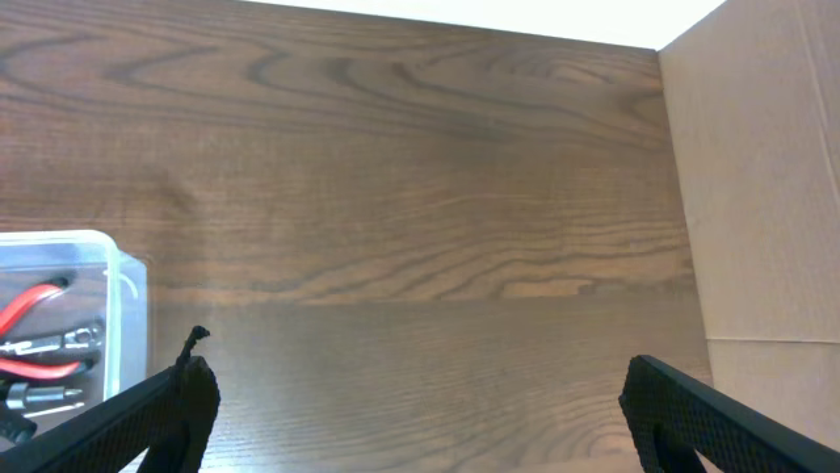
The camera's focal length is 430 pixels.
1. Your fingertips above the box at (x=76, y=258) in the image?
No.
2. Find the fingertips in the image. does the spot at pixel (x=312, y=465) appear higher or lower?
Lower.
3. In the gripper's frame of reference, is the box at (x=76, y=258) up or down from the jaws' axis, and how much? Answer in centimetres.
Down by 10.6 centimetres.
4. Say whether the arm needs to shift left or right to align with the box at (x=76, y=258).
Left.
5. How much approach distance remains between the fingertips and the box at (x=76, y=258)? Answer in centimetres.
Around 26.2 centimetres.
